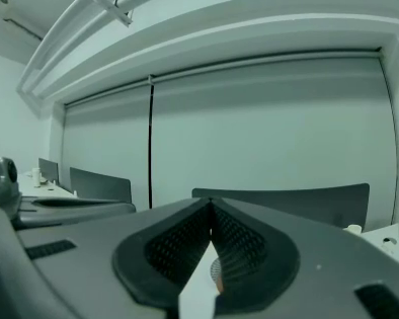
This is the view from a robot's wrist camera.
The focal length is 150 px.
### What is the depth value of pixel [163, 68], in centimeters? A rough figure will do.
Maybe 101 cm.

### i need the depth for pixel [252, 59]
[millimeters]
806 mm or so.

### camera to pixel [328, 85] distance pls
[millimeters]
660 mm or so.

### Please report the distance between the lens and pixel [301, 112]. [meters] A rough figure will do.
Its depth is about 0.75 m.

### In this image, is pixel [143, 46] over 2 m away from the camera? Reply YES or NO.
NO.

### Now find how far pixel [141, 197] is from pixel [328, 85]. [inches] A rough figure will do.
~63 in

